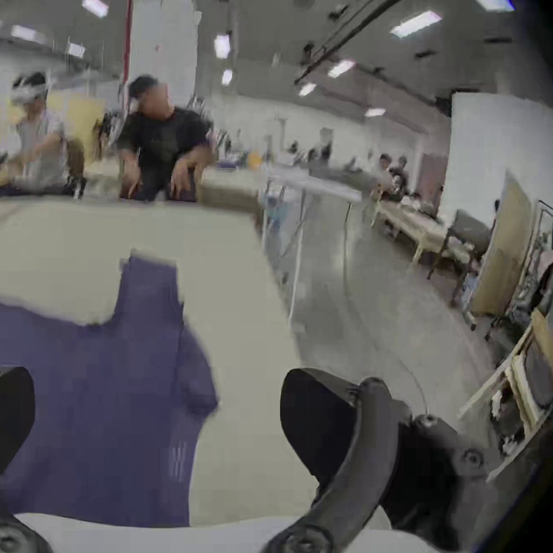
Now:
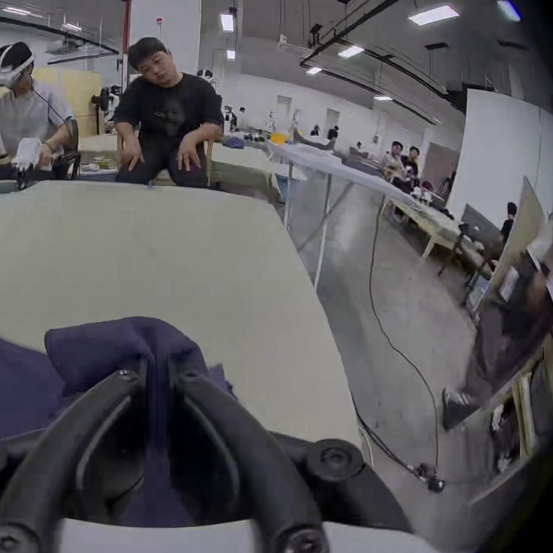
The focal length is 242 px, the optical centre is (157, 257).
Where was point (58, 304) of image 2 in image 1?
[77, 282]
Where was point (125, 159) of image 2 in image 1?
[126, 182]
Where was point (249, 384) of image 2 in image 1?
[211, 329]
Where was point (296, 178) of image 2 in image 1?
[285, 199]
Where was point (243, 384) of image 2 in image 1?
[206, 329]
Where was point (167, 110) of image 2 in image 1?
[162, 138]
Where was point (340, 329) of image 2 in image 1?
[321, 328]
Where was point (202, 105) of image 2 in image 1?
[191, 134]
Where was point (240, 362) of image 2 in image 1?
[205, 316]
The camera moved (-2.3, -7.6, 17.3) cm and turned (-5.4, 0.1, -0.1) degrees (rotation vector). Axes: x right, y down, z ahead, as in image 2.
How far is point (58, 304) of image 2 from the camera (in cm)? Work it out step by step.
In image 1: (77, 282)
Lens distortion: too large to triangulate
Depth by eye: about 39.6 cm
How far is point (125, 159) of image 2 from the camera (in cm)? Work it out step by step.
In image 1: (126, 182)
Lens distortion: too large to triangulate
Depth by eye: about 115.4 cm
